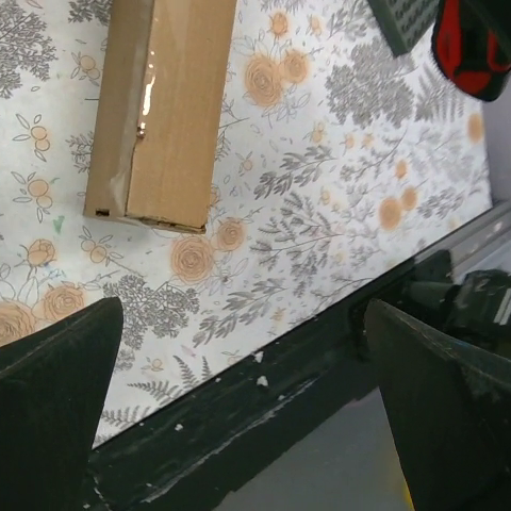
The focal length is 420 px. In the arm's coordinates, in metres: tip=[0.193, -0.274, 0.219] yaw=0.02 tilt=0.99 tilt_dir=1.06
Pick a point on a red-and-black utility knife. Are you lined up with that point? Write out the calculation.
Red-and-black utility knife: pixel (471, 58)
Going straight down, the gripper lands at: (84, 269)
Gap right in the picture ≈ 0.124 m
Gap up in the picture ≈ 0.113 m
Picture right, in the arm's axes = (cos(yaw), sin(yaw)) = (cos(0.02), sin(0.02)) = (1.000, 0.020)
Picture up, in the arm's axes = (-sin(yaw), cos(yaw)) = (-0.020, 1.000)
Move = gap right · picture right + gap up · picture up = 0.124 · (1.000, 0.020) + 0.113 · (-0.020, 1.000) = (0.122, 0.115) m
Goal = tip + move = (0.193, -0.274) + (0.122, 0.115) = (0.315, -0.159) m
Length of the move = √(0.122² + 0.115²) = 0.168 m
Lined up (within 0.02 m)? 0.168 ≥ 0.02, so no
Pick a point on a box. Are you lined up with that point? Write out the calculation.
Box: pixel (167, 45)
Going straight down, the gripper lands at: (84, 269)
Gap right in the picture ≈ 0.018 m
Gap up in the picture ≈ 0.129 m
Picture right, in the arm's axes = (cos(yaw), sin(yaw)) = (cos(0.02), sin(0.02)) = (1.000, 0.020)
Picture up, in the arm's axes = (-sin(yaw), cos(yaw)) = (-0.020, 1.000)
Move = gap right · picture right + gap up · picture up = 0.018 · (1.000, 0.020) + 0.129 · (-0.020, 1.000) = (0.015, 0.129) m
Goal = tip + move = (0.193, -0.274) + (0.015, 0.129) = (0.208, -0.145) m
Length of the move = √(0.015² + 0.129²) = 0.130 m
Lined up (within 0.02 m)? 0.130 ≥ 0.02, so no
